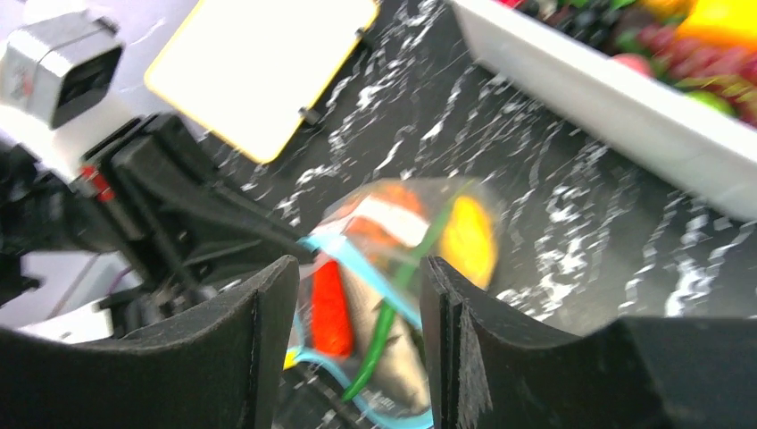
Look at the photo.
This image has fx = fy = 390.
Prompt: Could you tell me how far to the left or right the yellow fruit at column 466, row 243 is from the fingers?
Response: Right by 9.7 cm

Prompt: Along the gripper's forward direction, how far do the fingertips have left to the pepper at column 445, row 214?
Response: Roughly 17.7 cm

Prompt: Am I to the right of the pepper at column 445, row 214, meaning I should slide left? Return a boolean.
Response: False

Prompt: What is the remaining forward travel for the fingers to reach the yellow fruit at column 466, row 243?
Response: Roughly 14.2 cm

